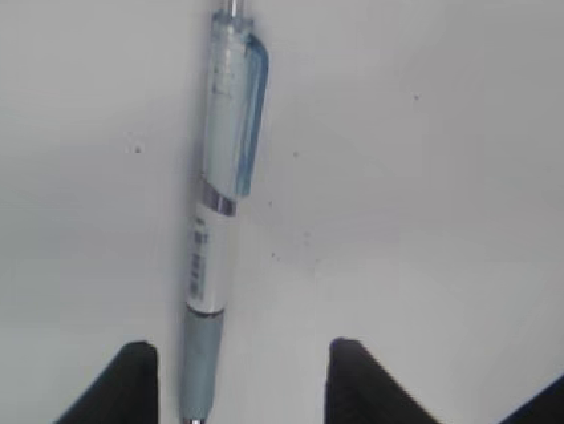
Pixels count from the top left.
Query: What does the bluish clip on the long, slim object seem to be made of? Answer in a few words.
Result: translucent plastic
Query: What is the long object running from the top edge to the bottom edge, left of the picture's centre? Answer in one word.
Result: pen
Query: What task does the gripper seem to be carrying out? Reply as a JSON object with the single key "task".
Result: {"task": "picking up a pen"}
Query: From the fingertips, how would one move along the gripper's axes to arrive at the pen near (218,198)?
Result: Left: 0.2 inches, then up: 0.5 inches, then forward: 2.7 inches
